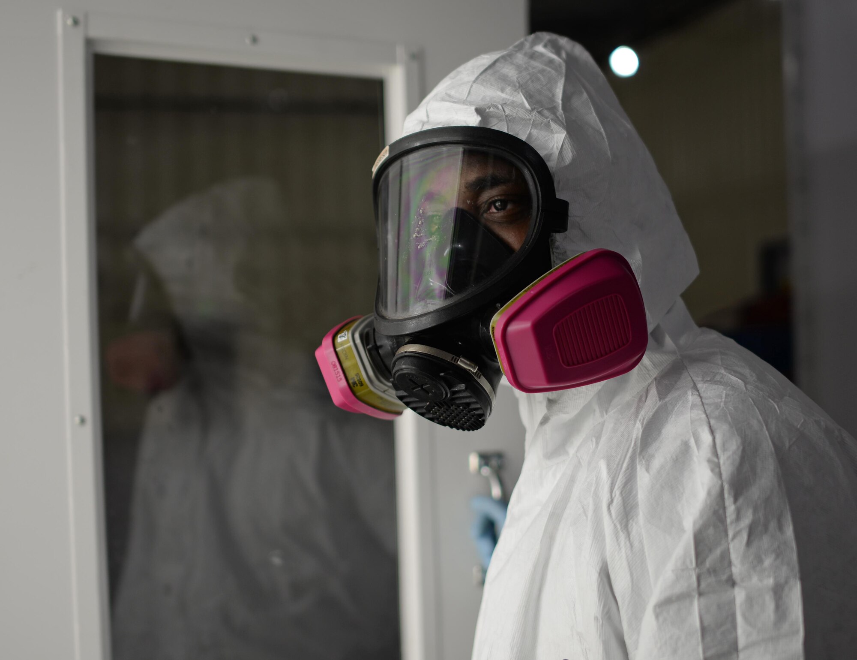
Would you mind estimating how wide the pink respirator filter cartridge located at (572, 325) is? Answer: The pink respirator filter cartridge located at (572, 325) measures 0.083 m across.
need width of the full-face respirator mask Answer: The width of the full-face respirator mask is 0.220 m.
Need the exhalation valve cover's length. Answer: The real-world length of the exhalation valve cover comes to approximately 0.085 m.
